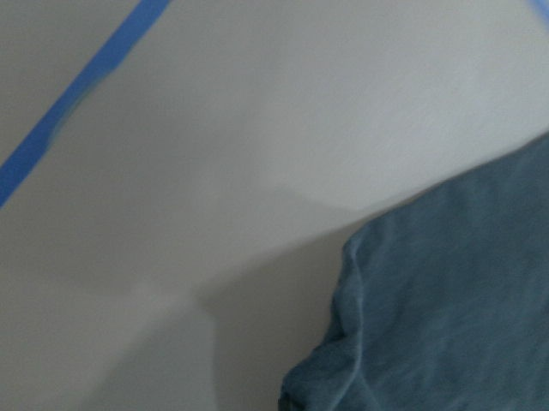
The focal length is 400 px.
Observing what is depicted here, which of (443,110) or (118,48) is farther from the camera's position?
(443,110)

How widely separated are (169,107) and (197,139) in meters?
0.020

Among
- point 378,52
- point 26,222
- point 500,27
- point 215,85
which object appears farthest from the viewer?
point 500,27

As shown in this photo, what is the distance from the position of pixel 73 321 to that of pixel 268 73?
155 mm

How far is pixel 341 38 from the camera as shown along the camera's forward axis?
220mm

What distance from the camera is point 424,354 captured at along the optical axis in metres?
0.236

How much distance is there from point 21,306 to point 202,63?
5.53 inches

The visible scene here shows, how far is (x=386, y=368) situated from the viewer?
22.8cm

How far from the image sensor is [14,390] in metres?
0.178

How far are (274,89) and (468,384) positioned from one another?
0.213 meters

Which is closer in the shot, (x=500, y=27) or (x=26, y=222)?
(x=26, y=222)

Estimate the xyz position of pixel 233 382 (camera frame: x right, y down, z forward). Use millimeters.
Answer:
(-21, 91, 207)

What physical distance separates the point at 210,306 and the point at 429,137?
160 millimetres

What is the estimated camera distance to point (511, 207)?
0.831ft

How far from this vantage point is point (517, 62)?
26.0 cm

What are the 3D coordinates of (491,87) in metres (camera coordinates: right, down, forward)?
(0.138, -0.077, 0.254)

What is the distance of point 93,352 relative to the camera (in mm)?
187

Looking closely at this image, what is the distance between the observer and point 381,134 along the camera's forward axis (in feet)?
0.754

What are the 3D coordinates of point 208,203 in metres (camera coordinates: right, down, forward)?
(-0.034, -0.002, 0.202)

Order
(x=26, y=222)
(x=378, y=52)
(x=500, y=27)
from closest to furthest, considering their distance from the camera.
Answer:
(x=26, y=222) → (x=378, y=52) → (x=500, y=27)

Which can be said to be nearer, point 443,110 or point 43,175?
point 43,175

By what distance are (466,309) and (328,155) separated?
12.9cm

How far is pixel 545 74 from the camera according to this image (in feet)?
0.882
